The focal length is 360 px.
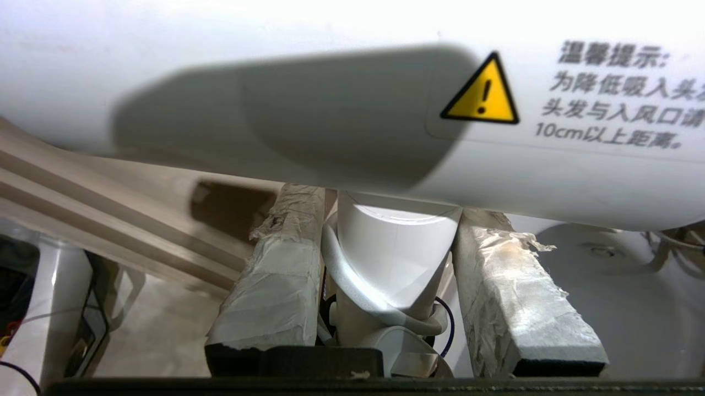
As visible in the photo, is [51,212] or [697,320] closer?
[51,212]

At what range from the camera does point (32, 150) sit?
563 mm

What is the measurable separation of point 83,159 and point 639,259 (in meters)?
1.012

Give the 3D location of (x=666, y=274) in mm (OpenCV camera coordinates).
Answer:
(605, 151, 670)

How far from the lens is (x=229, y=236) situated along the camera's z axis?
0.693 metres

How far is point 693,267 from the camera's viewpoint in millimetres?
684

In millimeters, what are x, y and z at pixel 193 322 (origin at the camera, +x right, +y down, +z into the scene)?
(-438, 343, 960)

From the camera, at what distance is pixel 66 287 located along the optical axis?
25.53 inches

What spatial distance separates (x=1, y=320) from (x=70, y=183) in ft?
1.002

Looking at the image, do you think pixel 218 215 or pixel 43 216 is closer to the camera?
pixel 43 216

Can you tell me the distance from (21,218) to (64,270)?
0.241 metres

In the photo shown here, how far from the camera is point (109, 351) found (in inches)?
34.89

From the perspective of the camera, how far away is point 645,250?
64.4 cm

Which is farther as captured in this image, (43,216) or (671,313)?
(671,313)

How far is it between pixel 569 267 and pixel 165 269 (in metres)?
0.800

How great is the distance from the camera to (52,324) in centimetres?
64.4

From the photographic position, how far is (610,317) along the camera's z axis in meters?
0.767

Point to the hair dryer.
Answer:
(353, 110)
